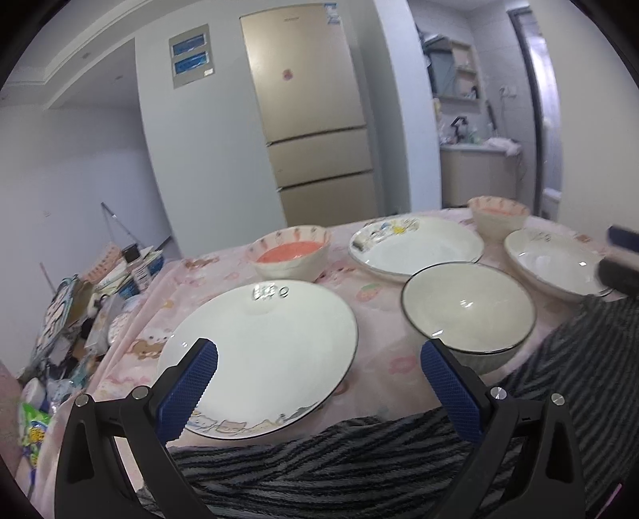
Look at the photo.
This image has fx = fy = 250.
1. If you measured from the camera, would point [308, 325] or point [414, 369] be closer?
point [414, 369]
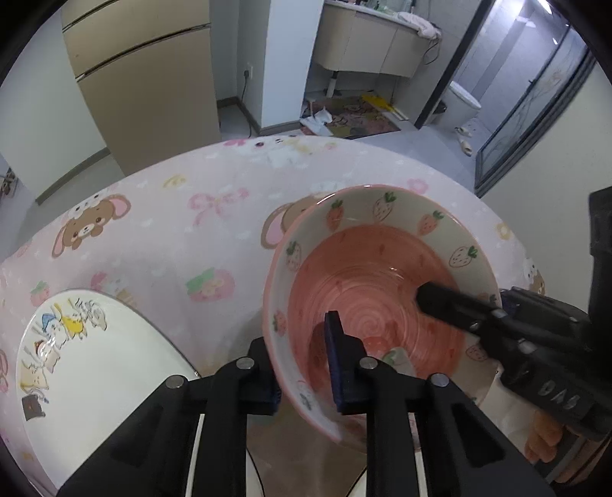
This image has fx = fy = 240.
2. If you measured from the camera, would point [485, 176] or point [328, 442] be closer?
point [328, 442]
